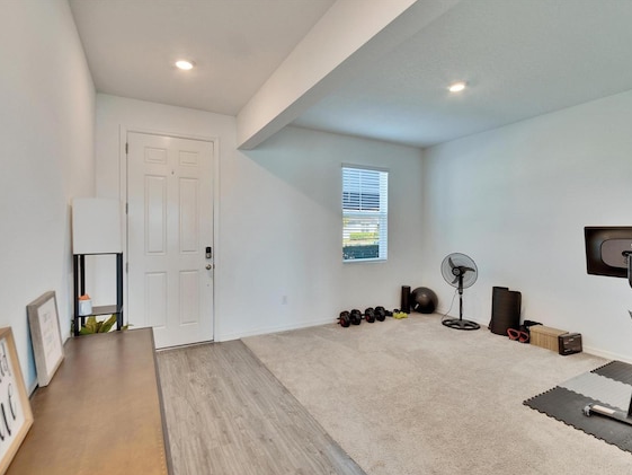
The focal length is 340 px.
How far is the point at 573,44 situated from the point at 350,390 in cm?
310

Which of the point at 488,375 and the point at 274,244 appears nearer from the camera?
the point at 488,375

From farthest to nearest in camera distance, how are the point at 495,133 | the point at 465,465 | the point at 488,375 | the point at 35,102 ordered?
the point at 495,133 → the point at 488,375 → the point at 465,465 → the point at 35,102

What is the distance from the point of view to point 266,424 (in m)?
2.26

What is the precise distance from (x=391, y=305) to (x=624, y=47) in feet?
12.7

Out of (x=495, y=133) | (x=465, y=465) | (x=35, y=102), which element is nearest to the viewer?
(x=35, y=102)

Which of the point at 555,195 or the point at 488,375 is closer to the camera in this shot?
the point at 488,375

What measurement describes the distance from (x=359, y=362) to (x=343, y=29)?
110 inches

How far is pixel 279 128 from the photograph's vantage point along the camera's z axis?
3219mm

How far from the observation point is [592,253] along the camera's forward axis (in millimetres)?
2346

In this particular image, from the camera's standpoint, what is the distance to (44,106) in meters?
1.49

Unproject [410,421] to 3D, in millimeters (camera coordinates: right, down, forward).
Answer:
(647, 1256, 2304)

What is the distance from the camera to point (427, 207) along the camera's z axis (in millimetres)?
5542

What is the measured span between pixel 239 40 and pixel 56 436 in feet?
8.03

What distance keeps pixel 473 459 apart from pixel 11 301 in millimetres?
2335

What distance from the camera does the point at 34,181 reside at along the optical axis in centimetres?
136

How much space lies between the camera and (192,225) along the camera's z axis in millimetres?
3788

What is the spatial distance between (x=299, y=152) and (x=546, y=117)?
2.96 meters

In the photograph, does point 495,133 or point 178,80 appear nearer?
point 178,80

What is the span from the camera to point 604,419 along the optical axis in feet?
7.62

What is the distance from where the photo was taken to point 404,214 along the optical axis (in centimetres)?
542

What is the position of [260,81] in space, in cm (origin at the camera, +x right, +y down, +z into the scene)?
(-50, -142, 307)

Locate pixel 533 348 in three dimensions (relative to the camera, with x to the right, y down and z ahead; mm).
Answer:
(2378, 1208, 3695)
